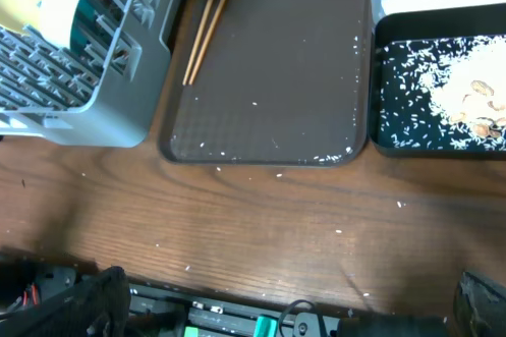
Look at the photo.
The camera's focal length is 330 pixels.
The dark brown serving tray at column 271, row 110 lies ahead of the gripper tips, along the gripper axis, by 38 cm.
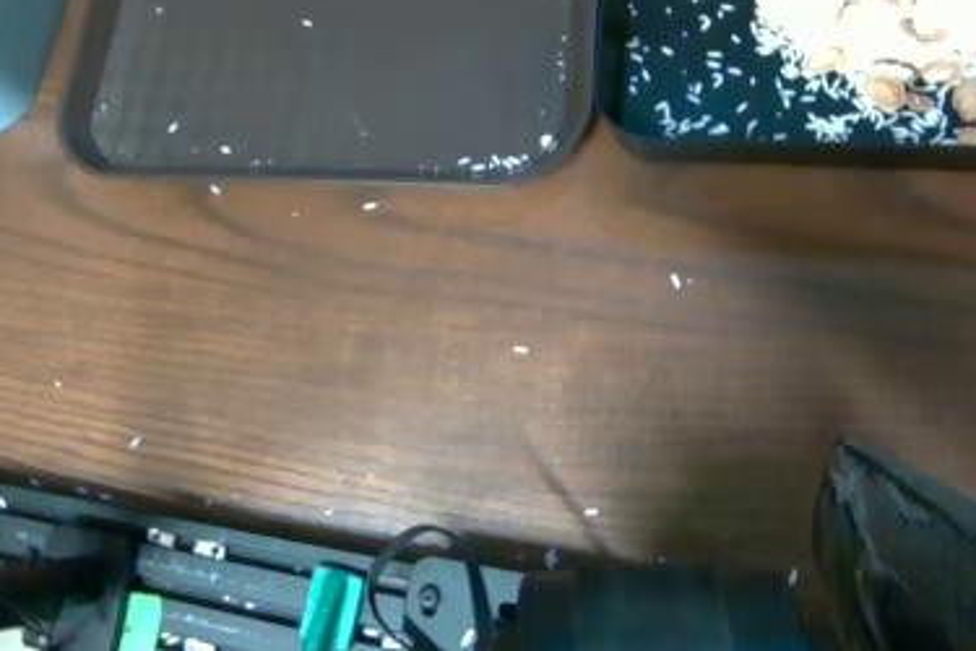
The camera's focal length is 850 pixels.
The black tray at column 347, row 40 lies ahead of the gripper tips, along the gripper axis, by 38 cm.
